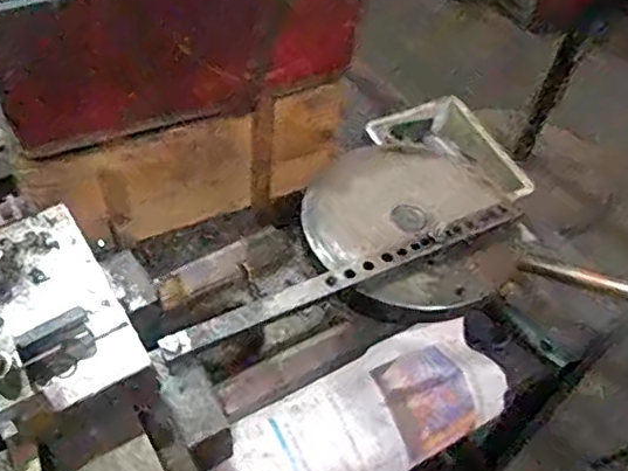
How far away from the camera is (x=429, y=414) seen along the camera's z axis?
644 mm

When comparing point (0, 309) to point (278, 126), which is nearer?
point (0, 309)

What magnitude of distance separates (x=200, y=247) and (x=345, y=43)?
0.937 ft

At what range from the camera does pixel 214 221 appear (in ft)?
2.560

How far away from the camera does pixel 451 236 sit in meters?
0.594

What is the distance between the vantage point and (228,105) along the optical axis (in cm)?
65.9

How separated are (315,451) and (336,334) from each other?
11.8 cm

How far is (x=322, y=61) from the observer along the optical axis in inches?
25.92

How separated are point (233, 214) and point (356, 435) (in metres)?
0.301

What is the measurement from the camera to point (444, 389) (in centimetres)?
65.2

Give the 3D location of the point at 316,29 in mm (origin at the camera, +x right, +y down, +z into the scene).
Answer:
(0, -191, 625)

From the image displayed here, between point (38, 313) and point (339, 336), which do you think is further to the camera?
point (339, 336)

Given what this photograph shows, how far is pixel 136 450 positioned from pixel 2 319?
0.461 feet

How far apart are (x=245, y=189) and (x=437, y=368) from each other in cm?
29.1

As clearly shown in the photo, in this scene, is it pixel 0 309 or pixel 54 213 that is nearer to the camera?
pixel 0 309

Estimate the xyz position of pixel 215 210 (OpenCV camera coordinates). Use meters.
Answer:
(-0.115, -0.029, 0.761)

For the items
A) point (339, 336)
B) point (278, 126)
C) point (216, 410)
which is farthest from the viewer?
point (278, 126)

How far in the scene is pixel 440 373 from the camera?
652 mm

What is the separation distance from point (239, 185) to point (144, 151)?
13.3cm

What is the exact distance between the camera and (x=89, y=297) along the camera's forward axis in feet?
1.561

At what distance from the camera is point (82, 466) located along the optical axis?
428mm

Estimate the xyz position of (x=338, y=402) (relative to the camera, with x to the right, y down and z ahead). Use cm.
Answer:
(2.1, 15.5, 61.4)

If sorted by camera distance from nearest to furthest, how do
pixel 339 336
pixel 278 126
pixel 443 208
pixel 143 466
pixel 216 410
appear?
pixel 143 466 → pixel 216 410 → pixel 339 336 → pixel 443 208 → pixel 278 126
